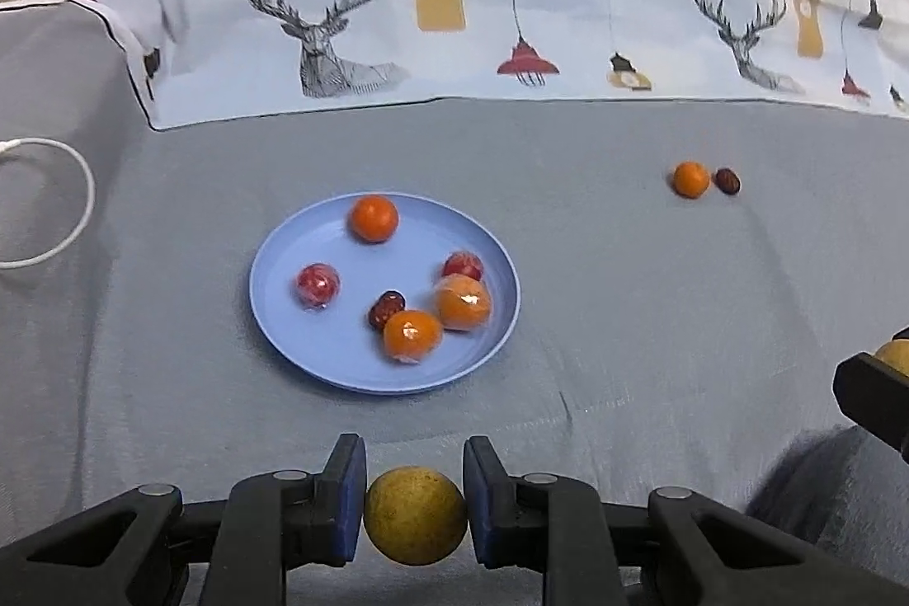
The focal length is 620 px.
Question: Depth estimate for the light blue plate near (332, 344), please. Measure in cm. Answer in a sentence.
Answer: Along the camera's viewing axis, the light blue plate near (332, 344) is 42.5 centimetres out.

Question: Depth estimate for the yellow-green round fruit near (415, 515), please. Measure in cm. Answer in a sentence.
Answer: Along the camera's viewing axis, the yellow-green round fruit near (415, 515) is 12.4 centimetres out.

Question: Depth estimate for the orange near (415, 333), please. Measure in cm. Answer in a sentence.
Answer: Along the camera's viewing axis, the orange near (415, 333) is 40.7 centimetres out.

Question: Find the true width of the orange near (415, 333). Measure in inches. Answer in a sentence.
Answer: The span of the orange near (415, 333) from edge to edge is 1.5 inches.

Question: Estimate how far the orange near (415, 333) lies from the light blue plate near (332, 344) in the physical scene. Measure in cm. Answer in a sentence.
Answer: The segment joining the light blue plate near (332, 344) and the orange near (415, 333) has a length of 6.1 centimetres.

